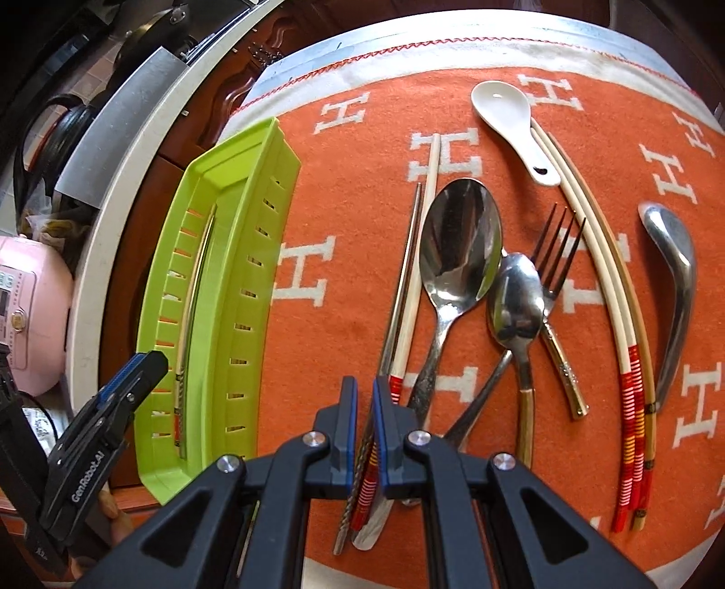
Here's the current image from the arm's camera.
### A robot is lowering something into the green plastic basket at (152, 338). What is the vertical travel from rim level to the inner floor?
4.5cm.

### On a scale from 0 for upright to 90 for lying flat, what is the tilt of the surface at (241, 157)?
12°.

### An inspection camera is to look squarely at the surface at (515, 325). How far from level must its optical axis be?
70°.

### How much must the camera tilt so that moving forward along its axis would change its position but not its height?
62°.

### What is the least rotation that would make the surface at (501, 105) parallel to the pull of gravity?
89°.

